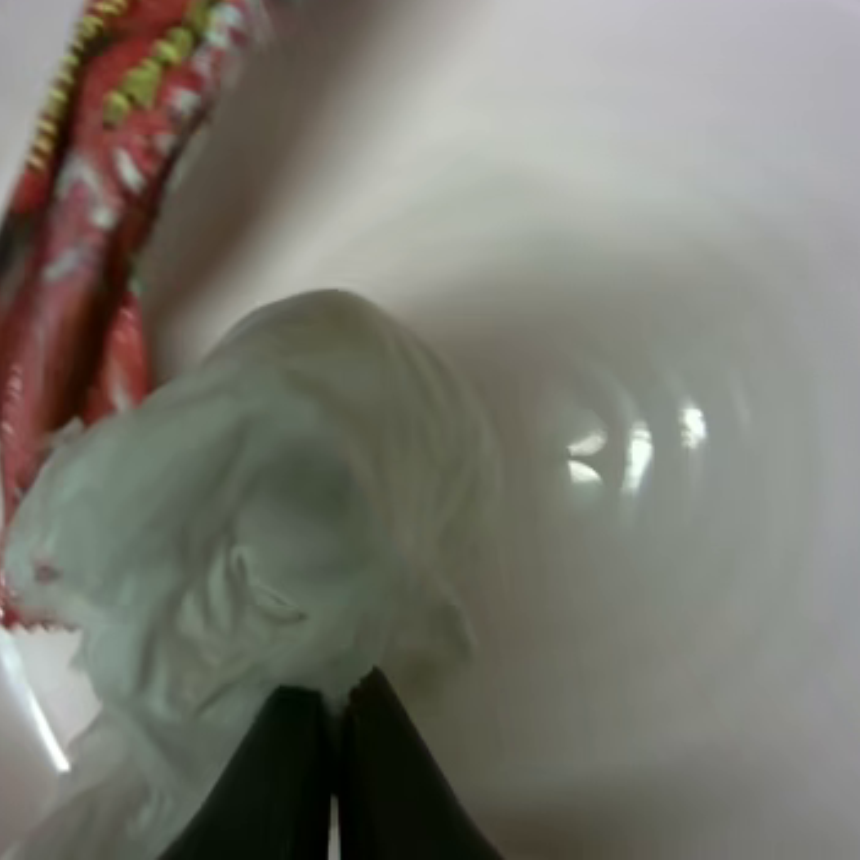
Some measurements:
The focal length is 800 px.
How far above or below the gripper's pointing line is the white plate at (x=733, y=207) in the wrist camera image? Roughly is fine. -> Go 0.05 m up.
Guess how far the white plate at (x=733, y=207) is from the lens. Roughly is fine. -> It's 0.11 m away.
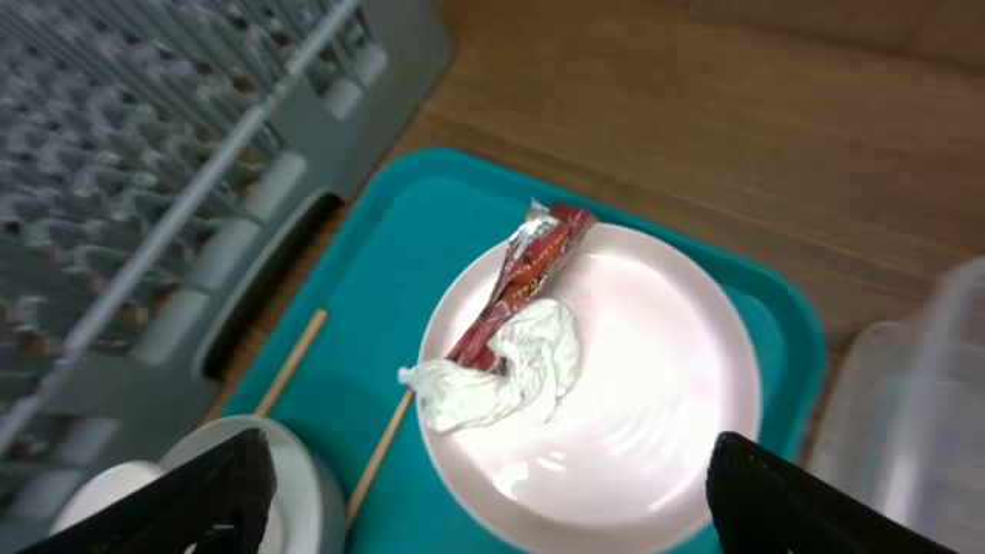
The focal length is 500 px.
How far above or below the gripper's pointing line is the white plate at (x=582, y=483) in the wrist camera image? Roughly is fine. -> Go 0.15 m down.
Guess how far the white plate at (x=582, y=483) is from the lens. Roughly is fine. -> It's 0.27 m away.
